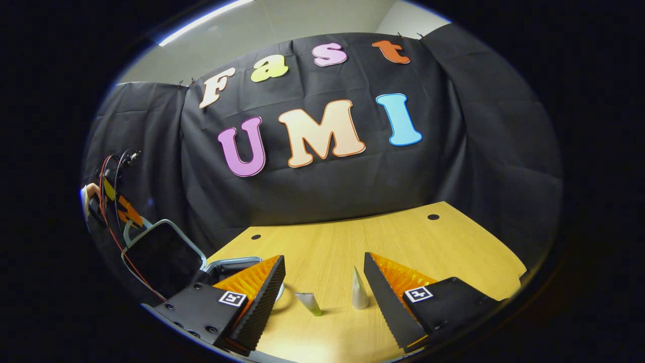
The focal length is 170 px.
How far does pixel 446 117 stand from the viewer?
587mm

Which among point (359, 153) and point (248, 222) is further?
point (248, 222)

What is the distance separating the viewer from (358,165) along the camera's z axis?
697 millimetres

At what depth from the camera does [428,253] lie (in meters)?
0.37

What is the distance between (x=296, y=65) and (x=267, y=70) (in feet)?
0.57

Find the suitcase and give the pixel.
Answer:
(166,252)

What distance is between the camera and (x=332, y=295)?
32.2 cm

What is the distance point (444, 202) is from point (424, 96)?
634 millimetres

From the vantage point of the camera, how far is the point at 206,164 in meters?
0.74

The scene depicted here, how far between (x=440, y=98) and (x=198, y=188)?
149.4 centimetres

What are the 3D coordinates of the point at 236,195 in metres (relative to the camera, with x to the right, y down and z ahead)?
(-0.462, 0.052, 0.773)

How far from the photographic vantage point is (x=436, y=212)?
0.60 metres

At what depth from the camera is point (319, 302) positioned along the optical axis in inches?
11.82

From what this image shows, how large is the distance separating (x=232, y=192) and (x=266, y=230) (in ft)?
0.96

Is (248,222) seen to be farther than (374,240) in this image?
Yes

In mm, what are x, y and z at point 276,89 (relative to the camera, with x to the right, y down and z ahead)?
(-240, -574, 676)

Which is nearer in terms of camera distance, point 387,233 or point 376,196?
point 387,233

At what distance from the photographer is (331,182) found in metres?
0.72
